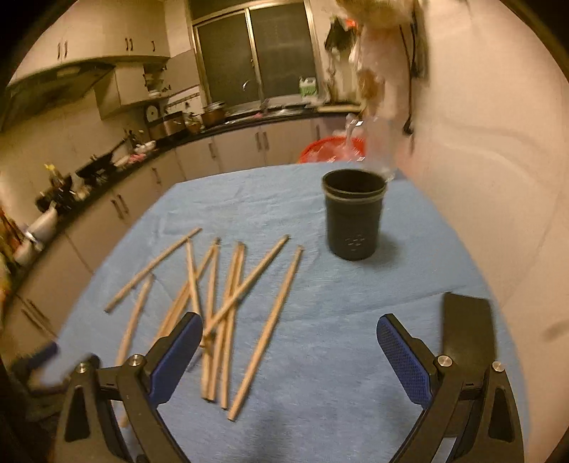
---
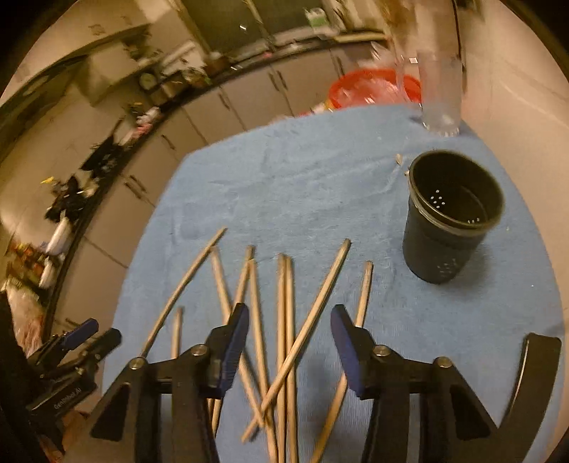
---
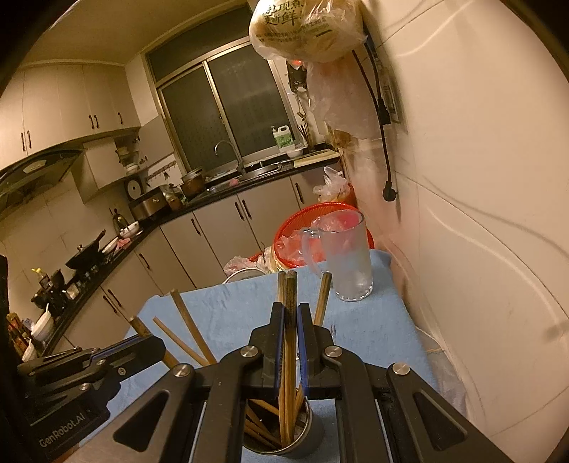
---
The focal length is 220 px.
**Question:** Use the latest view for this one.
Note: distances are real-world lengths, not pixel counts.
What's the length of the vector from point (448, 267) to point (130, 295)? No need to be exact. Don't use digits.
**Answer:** One hundred fifty-two centimetres

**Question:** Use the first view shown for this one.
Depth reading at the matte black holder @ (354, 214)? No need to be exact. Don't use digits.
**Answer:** Twenty-four centimetres

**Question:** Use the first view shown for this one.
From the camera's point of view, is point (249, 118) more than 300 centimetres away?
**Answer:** No

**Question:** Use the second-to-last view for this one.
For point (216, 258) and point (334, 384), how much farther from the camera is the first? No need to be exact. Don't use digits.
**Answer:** Twelve centimetres

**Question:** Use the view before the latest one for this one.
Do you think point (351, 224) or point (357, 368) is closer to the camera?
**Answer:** Point (357, 368)

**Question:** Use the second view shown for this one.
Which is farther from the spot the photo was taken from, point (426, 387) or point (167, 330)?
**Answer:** Point (167, 330)

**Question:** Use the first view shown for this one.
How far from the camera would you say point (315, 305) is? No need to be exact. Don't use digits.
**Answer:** Twenty-four centimetres

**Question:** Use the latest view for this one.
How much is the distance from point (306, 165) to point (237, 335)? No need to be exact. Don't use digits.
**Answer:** One hundred twelve centimetres

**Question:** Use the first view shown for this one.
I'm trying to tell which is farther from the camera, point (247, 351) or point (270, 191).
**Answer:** Point (270, 191)

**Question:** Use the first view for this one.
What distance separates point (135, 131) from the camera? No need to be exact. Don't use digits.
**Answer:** One hundred forty-six centimetres

